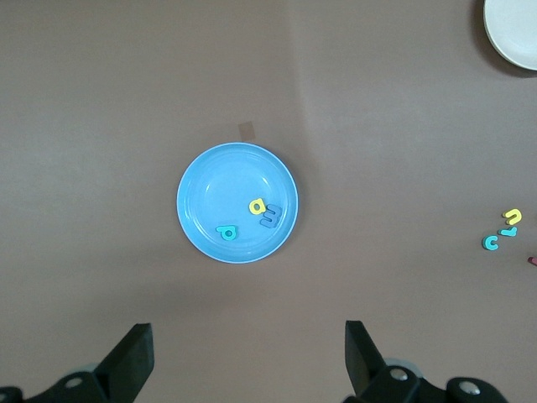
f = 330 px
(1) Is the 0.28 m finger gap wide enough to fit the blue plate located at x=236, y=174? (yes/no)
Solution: Yes.
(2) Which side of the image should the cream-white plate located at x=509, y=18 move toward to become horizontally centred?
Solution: Left.
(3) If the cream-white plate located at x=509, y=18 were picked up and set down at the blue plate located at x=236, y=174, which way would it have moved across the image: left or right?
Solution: Left.
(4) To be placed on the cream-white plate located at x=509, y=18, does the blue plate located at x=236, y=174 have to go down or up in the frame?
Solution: Up.
